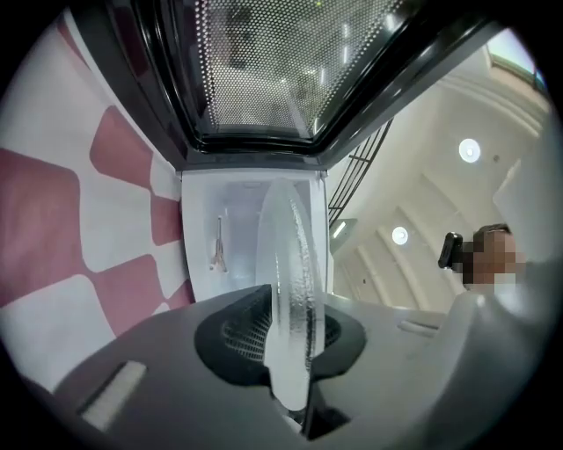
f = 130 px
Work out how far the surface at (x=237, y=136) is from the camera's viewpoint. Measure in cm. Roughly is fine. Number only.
13
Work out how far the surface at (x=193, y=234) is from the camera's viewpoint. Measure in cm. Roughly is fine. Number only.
18
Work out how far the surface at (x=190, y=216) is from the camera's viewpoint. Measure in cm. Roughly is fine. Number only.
17
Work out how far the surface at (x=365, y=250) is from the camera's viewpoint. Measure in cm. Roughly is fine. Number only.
509
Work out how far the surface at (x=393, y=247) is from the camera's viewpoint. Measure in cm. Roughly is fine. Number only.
392
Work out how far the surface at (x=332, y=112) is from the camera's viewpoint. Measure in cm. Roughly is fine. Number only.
11
